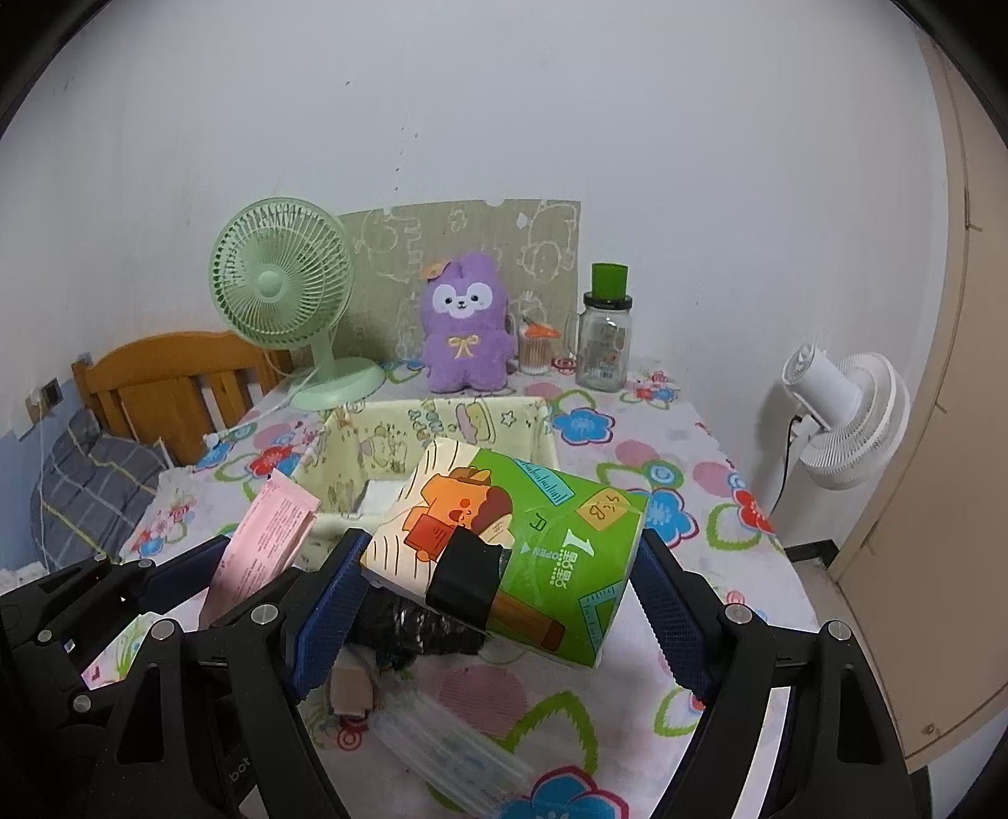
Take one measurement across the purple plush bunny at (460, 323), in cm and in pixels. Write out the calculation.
True size ≈ 12.4 cm
Opposite edges: (423, 325), (504, 321)
Apparent size = √((504 − 423)² + (325 − 321)²) = 81 px
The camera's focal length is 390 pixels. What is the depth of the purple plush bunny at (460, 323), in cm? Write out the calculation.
Depth = focal length × true size ÷ apparent size = 390 × 12.4 ÷ 81 = 59.7 cm
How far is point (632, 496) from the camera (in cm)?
10.5
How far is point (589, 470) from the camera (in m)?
0.413
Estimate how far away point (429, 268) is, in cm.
59.0
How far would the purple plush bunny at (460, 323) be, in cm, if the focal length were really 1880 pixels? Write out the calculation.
Depth = focal length × true size ÷ apparent size = 1880 × 12.4 ÷ 81 = 287.8 cm
